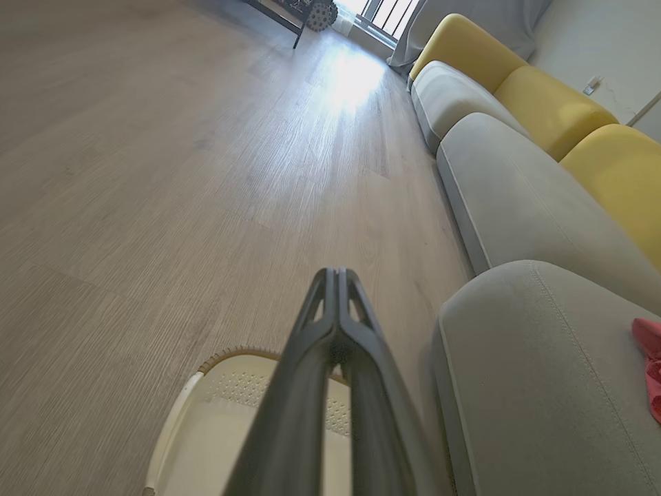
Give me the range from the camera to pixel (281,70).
168.2 cm
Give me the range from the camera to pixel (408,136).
192.9 cm
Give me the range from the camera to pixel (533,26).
294.1 cm
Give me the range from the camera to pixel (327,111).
158.0 cm
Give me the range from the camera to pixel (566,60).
239.1 cm
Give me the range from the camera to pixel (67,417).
42.4 cm
